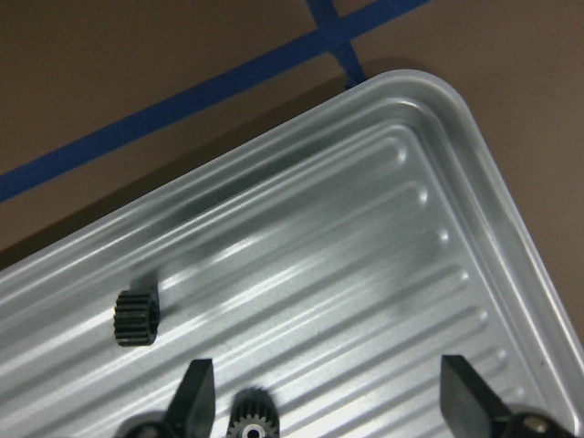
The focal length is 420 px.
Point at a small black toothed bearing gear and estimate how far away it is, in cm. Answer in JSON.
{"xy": [137, 317], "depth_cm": 15.8}
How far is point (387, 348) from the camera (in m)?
0.183
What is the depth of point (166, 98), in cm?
17.5
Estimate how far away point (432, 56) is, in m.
0.180
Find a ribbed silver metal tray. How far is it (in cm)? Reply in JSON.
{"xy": [351, 248], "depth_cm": 18.1}
